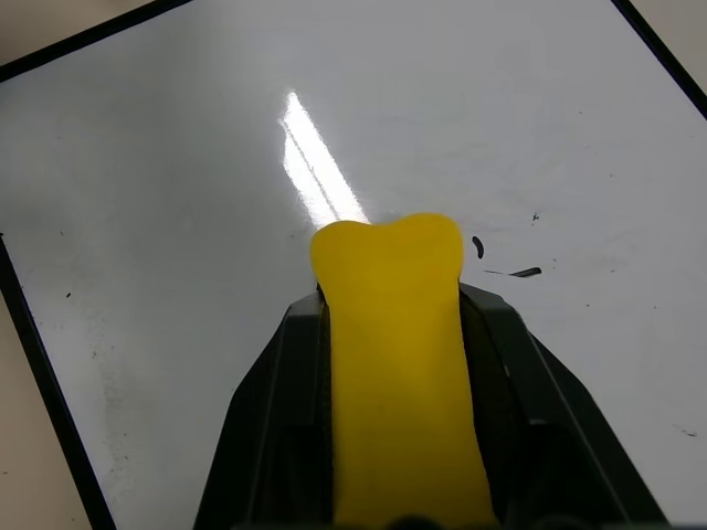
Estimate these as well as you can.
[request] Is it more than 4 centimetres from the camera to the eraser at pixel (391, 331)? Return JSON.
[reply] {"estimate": true}
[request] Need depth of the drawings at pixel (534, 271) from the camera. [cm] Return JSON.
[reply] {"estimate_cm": 11.5}
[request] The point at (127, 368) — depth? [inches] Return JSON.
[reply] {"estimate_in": 4.0}
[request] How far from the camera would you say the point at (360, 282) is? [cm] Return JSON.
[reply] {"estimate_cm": 8.6}
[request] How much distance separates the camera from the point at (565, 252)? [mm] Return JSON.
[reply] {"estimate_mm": 116}
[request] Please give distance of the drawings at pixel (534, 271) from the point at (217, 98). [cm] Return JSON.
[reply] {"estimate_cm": 9.7}
